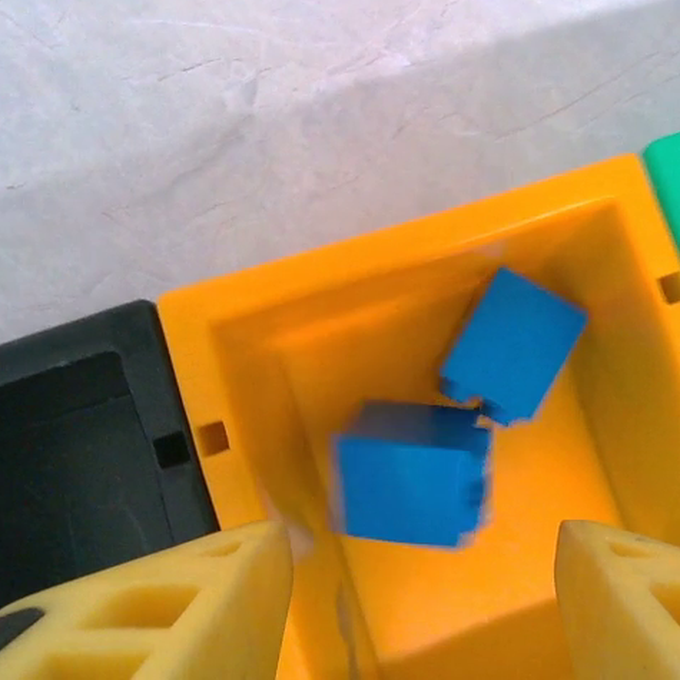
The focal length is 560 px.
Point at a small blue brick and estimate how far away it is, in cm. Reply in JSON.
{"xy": [521, 332], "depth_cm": 17.2}
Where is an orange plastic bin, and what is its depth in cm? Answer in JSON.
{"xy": [385, 322], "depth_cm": 20.3}
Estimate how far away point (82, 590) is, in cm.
6.6
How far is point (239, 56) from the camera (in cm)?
21.2
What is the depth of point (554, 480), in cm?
20.3
